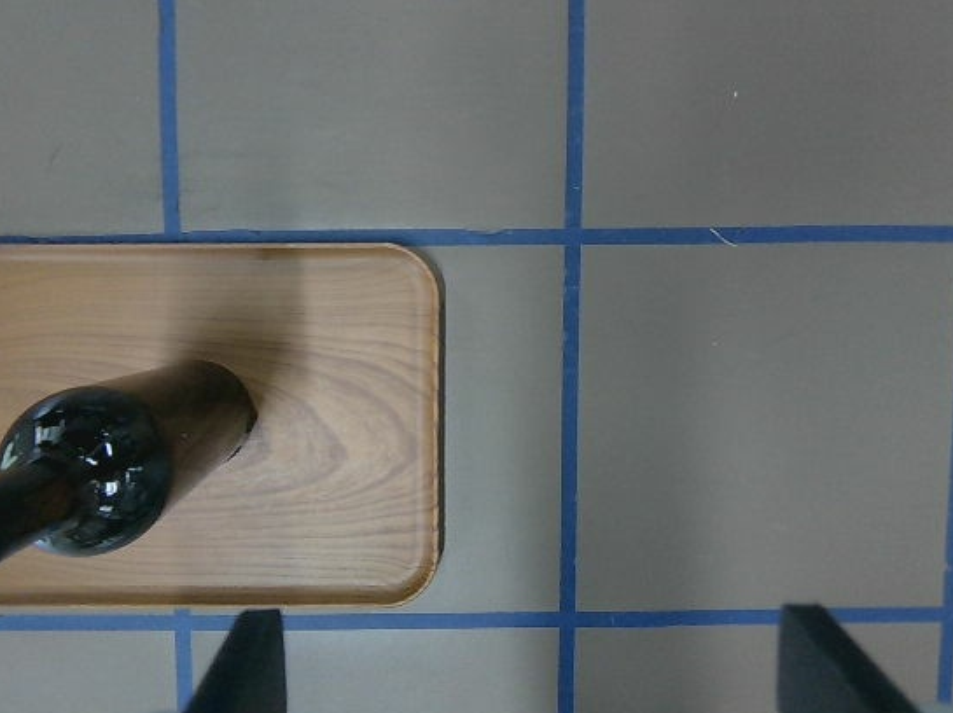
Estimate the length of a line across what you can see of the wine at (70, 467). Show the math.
True size ≈ 7.0 cm
Endpoints: (53, 395), (92, 554)
Size in pixels = √((92 − 53)² + (554 − 395)²) = 164 px
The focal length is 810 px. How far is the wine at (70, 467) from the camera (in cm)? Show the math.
Depth = focal length × true size ÷ size in pixels = 810 × 7.0 ÷ 164 = 34.6 cm
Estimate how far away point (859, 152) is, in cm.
48.9
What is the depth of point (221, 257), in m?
0.49
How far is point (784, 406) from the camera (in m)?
0.50
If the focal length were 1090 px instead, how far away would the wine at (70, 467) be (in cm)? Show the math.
Depth = focal length × true size ÷ size in pixels = 1090 × 7.0 ÷ 164 = 46.5 cm
